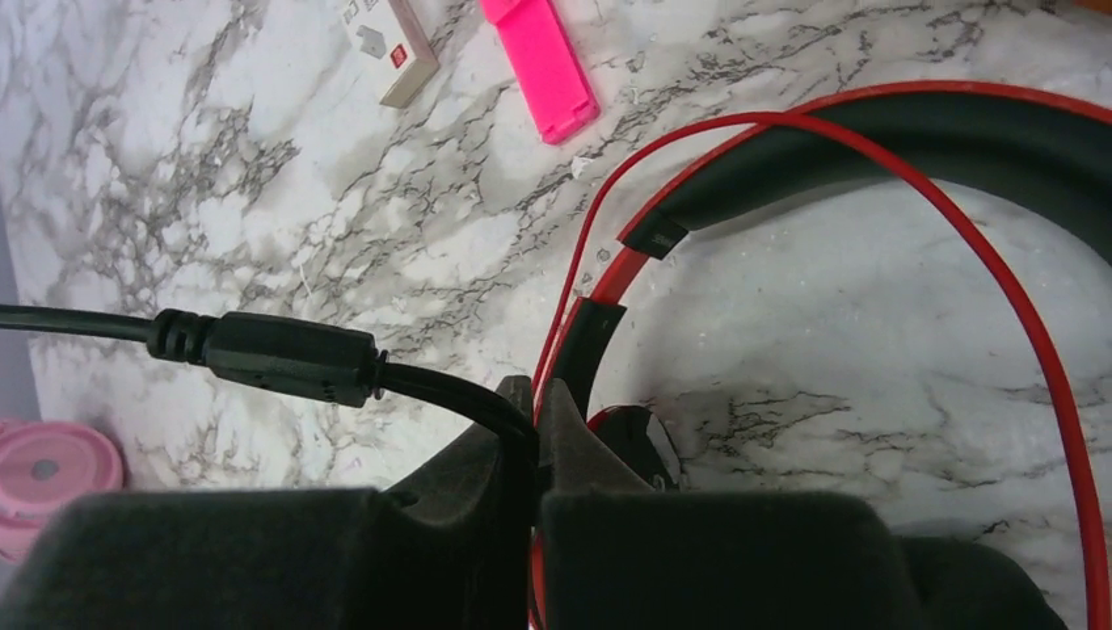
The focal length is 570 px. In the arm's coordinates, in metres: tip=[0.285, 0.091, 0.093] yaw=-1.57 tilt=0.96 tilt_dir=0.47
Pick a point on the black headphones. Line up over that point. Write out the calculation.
Black headphones: pixel (1009, 141)
Where the gripper would land: (663, 357)
Error right in the picture ≈ 0.101 m
Error up in the picture ≈ 0.061 m
Picture right, in the arm's axes = (cos(yaw), sin(yaw)) = (cos(-1.57), sin(-1.57)) = (0.001, -1.000)
Picture up, in the arm's axes = (-sin(yaw), cos(yaw)) = (1.000, 0.001)
Move = error right × picture right + error up × picture up = 0.101 × (0.001, -1.000) + 0.061 × (1.000, 0.001) = (0.061, -0.101) m
Target = tip + move = (0.285, 0.091) + (0.061, -0.101) = (0.346, -0.010) m
Distance to move = √(0.061² + (-0.101)²) = 0.118 m
Lined up to begin with (within 0.02 m)? 0.118 ≥ 0.02, so no
